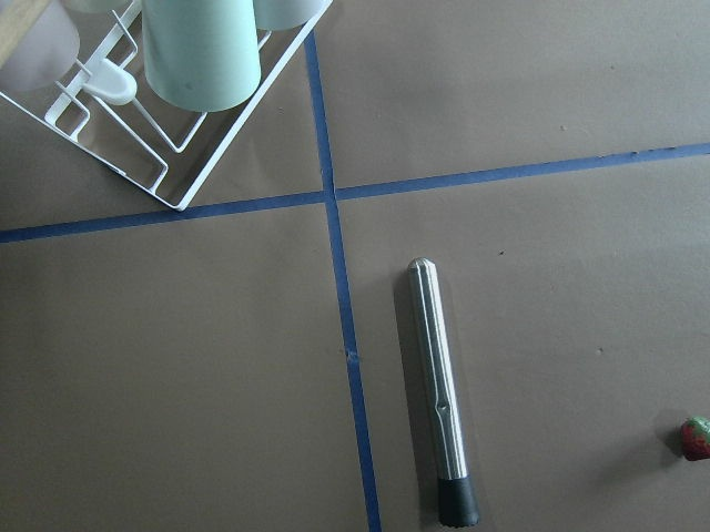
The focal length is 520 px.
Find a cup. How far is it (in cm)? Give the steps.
Pixel: (201, 47)
Edge pixels: (144, 55), (259, 55)
Apparent size = 259 − 144 = 115 px
Actual size ≈ 6.9 cm
Distance from the camera = focal length × actual size / apparent size = 520 × 6.9 / 115 = 31.2 cm
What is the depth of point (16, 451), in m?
0.402
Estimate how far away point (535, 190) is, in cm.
43.6
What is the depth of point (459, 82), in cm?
44.0
